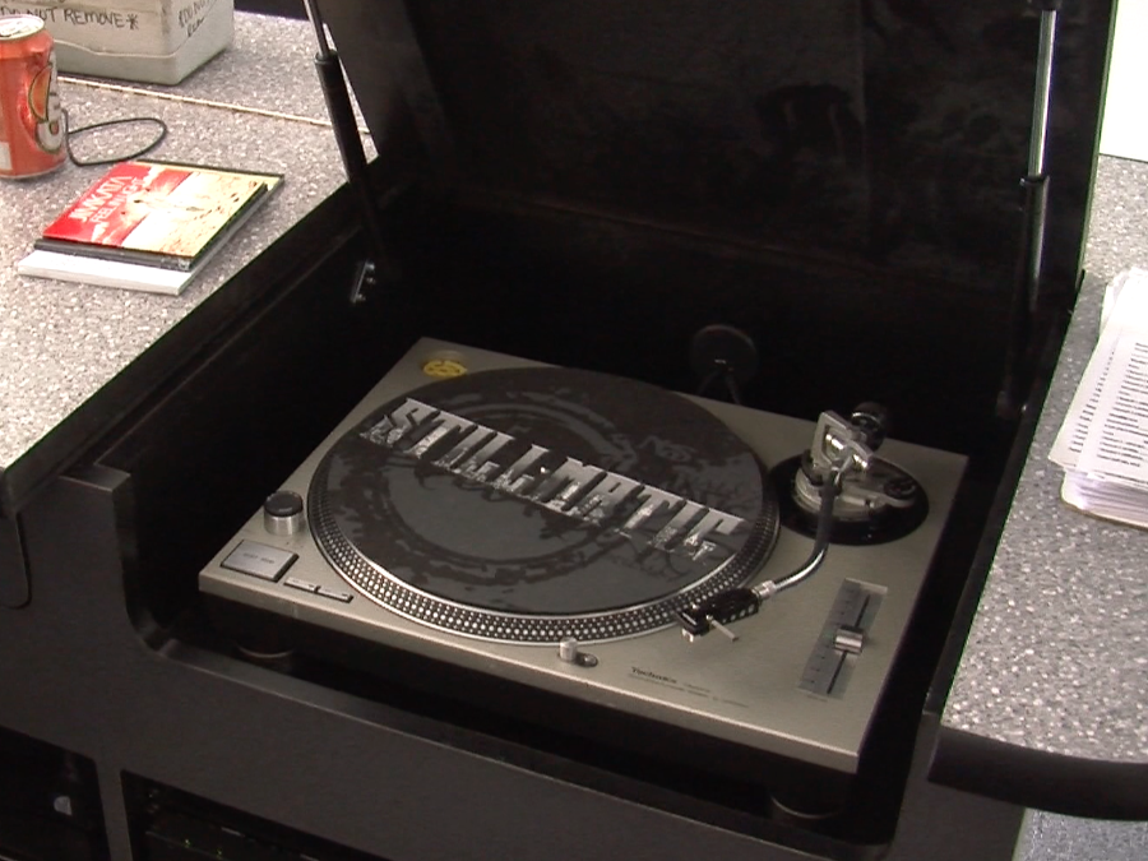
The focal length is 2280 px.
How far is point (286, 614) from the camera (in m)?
1.518
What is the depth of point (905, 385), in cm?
173.7
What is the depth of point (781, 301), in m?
1.727
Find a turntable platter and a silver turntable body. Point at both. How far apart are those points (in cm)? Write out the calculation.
Turntable platter: at (541, 508), depth ~ 156.1 cm
Silver turntable body: at (586, 550), depth ~ 152.3 cm
Offset across the image ~ 4.0 cm
Depth offset = 156.1 - 152.3 = 3.8 cm
Distance = sqrt(offset across the image**2 + depth offset**2) = sqrt(4.0**2 + 3.8**2) = 5.5 cm
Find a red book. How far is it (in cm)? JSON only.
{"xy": [157, 213], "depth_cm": 167.8}
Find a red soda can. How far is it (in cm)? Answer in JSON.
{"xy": [18, 97], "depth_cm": 171.5}
